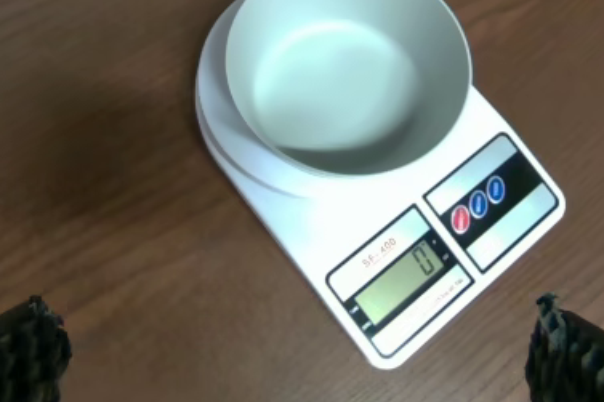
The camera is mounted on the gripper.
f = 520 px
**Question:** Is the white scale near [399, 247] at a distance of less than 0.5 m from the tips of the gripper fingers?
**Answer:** yes

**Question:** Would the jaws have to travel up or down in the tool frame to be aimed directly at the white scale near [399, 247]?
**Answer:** down

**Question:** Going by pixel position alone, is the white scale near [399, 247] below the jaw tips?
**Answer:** no

